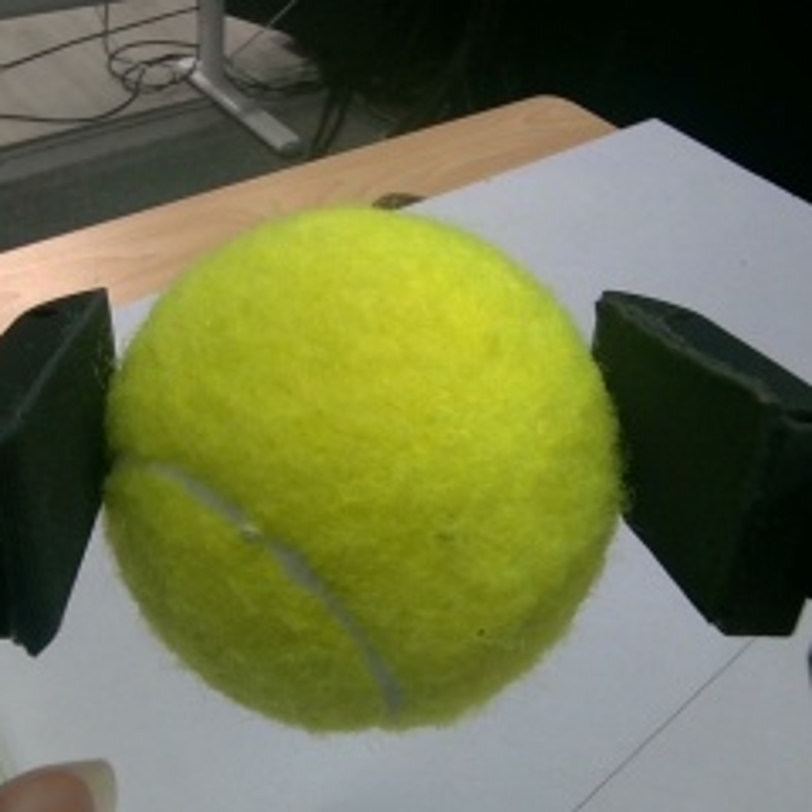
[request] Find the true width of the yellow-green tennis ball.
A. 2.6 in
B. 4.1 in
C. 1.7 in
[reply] A
